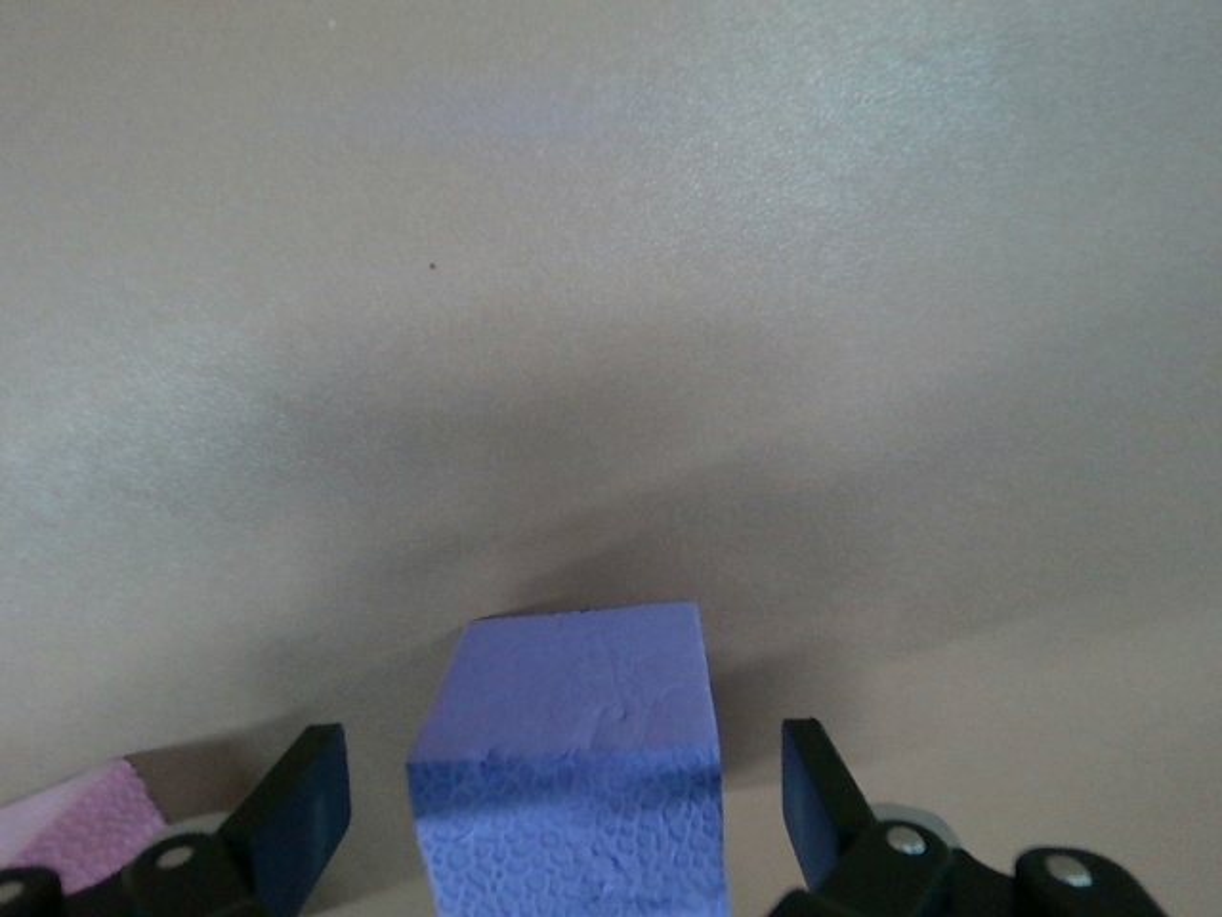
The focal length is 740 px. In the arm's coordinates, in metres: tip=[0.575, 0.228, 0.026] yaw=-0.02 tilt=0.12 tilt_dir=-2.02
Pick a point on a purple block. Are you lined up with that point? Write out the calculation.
Purple block: pixel (569, 755)
Going straight down, the gripper lands at: (567, 730)
Error right in the image ≈ 0.004 m
Error up in the image ≈ 0.015 m (measured parallel to the ground, though from here the point appears below the landing spot)
Image right, in the arm's axes = (cos(yaw), sin(yaw)) = (cos(-0.02), sin(-0.02)) = (1.000, -0.020)
Image up, in the arm's axes = (-sin(yaw), cos(yaw)) = (0.020, 1.000)
Move = error right × image right + error up × image up = 0.004 × (1.000, -0.020) + 0.015 × (0.020, 1.000) = (0.004, 0.015) m
Goal = tip + move = (0.575, 0.228) + (0.004, 0.015) = (0.579, 0.243) m
Distance to move = √(0.004² + 0.015²) = 0.016 m
Lined up (within 0.02 m)? 0.016 < 0.02, so yes
